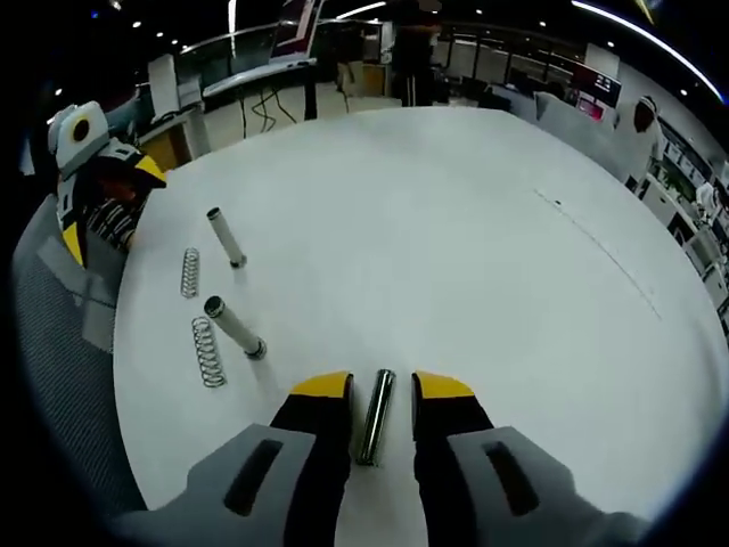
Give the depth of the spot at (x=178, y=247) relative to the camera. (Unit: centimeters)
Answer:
Looks like 20.9cm.
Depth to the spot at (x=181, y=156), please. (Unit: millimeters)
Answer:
About 1342mm.
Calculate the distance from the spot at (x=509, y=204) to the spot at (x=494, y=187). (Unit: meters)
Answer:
Estimated: 0.040m.
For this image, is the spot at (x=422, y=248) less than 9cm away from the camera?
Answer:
No
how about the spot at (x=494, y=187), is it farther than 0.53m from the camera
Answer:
No
